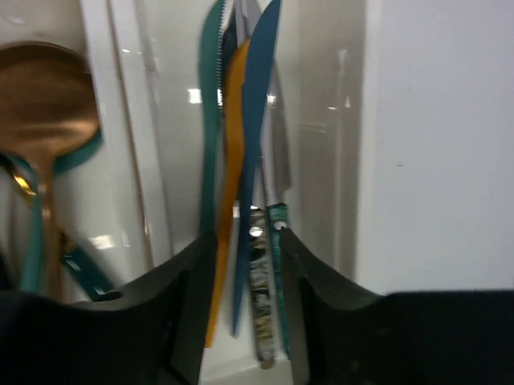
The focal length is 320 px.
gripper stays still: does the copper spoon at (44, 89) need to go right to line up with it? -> Yes.
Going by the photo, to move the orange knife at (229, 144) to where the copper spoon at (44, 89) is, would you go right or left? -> Left.
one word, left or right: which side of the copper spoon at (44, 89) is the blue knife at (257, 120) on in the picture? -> Right.
